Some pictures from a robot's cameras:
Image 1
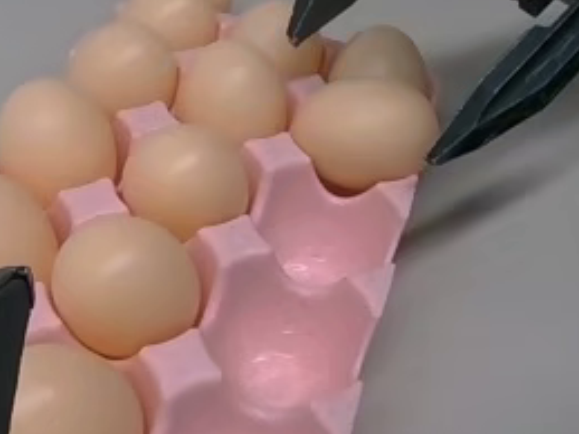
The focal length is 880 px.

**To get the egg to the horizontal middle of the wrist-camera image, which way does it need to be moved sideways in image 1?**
right

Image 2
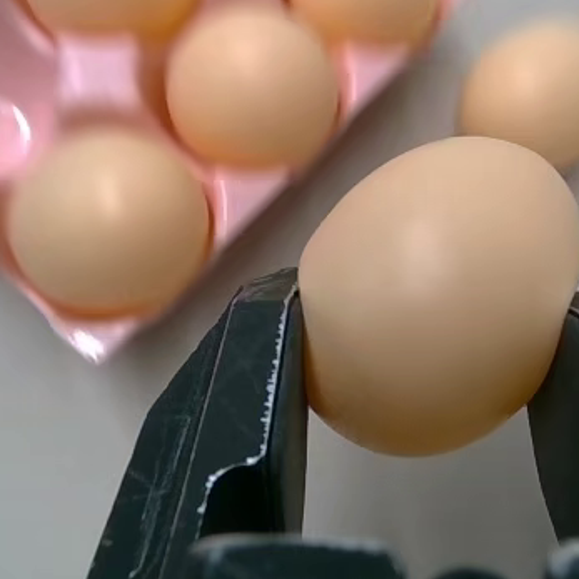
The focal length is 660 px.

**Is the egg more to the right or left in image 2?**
right

